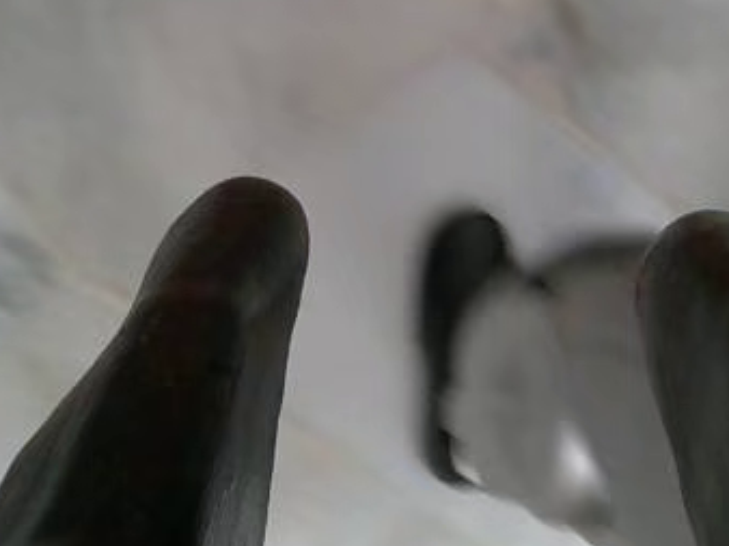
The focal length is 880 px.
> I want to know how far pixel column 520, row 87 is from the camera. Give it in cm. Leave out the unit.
62.2
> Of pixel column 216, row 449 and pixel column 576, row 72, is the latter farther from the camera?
yes
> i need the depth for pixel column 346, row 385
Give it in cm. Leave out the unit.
63.5
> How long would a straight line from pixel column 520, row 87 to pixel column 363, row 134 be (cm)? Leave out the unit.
11.8
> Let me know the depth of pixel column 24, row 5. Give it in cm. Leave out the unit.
59.5
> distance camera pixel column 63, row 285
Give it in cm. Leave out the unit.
61.7
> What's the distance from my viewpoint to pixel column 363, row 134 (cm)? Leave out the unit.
61.8
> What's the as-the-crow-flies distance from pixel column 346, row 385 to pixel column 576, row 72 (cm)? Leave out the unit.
28.0
